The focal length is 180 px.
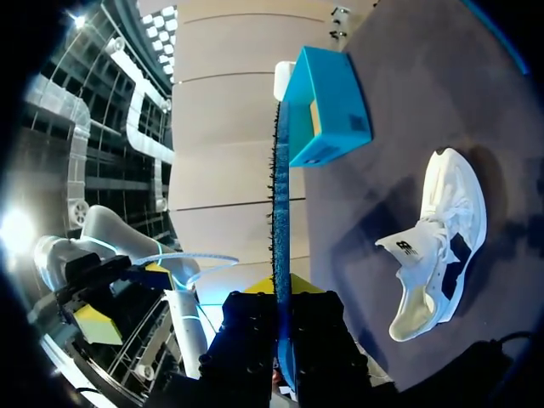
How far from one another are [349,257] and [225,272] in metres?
1.769

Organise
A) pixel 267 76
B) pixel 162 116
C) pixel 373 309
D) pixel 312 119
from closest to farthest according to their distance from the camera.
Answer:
pixel 373 309, pixel 312 119, pixel 267 76, pixel 162 116

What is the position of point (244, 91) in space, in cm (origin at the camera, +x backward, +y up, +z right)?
(-155.0, 123.1, -41.4)

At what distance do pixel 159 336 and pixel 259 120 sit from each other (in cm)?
622.6

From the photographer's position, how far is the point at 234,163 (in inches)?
66.70

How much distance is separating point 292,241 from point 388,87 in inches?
70.59

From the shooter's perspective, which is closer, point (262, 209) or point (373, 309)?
point (373, 309)

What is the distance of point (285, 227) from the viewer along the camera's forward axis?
0.083 metres

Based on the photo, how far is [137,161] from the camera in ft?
12.353

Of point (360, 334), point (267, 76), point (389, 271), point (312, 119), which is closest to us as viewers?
point (389, 271)

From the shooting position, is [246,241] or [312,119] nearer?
[312,119]

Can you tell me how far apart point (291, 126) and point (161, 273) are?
716mm

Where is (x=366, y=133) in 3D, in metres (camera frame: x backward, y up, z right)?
(-0.371, 0.183, 0.200)

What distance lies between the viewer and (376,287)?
15.90 inches

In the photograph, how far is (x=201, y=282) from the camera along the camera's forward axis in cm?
188.3

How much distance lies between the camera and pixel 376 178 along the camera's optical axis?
0.387 m

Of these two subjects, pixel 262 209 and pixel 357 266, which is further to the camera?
pixel 262 209

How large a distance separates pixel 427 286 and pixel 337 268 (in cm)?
51.4

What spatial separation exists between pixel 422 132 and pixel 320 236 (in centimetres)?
63.3

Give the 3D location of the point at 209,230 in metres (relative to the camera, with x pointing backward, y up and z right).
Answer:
(-1.682, -0.218, -0.747)

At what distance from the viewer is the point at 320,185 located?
2.456 feet

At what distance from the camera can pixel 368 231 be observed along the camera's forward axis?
0.443 m

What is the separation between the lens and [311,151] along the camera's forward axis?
0.483 metres
